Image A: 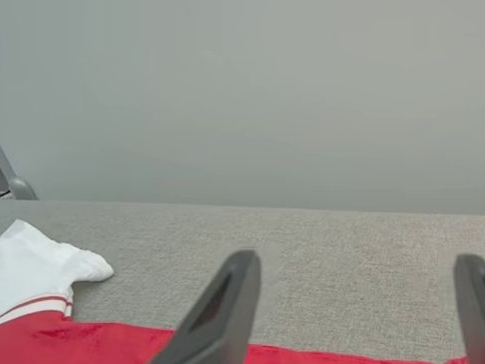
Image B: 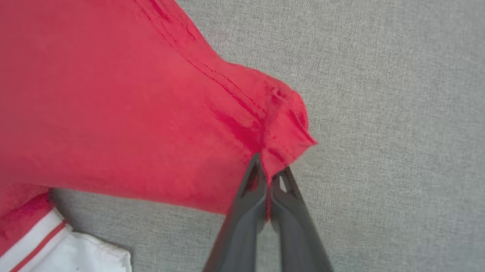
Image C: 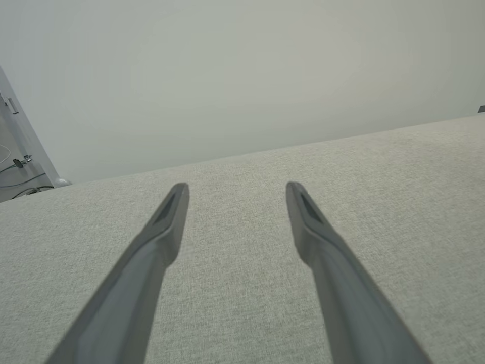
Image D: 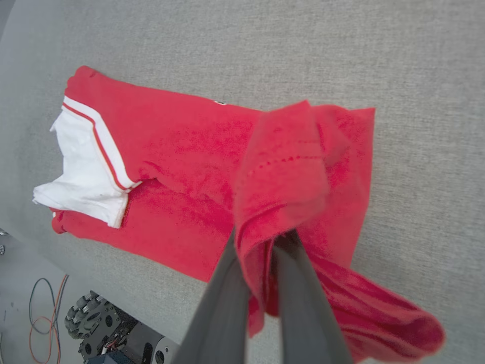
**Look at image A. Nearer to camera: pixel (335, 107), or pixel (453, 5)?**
Pixel (453, 5) is in front.

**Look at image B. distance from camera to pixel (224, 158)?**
About 16.5 cm from the camera.

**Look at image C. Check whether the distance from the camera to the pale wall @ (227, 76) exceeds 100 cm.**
no

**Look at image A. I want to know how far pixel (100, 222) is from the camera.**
Estimated at 48.9 cm.

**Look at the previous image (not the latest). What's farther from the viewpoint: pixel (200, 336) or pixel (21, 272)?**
Pixel (21, 272) is deeper.

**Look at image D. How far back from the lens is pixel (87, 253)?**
That's 29.6 cm.

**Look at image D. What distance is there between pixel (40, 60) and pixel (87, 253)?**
Just about 28.9 cm.

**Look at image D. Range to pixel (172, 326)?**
23.6 cm or so.

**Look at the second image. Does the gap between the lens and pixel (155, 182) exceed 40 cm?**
no

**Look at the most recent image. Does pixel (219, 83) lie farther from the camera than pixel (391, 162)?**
yes

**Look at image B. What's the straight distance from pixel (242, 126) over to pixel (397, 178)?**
Roughly 11.8 cm.

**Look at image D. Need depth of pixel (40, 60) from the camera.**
Roughly 35.9 cm.

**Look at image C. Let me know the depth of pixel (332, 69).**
I'd estimate 55.0 cm.

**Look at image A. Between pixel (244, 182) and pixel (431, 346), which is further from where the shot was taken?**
That's pixel (244, 182).

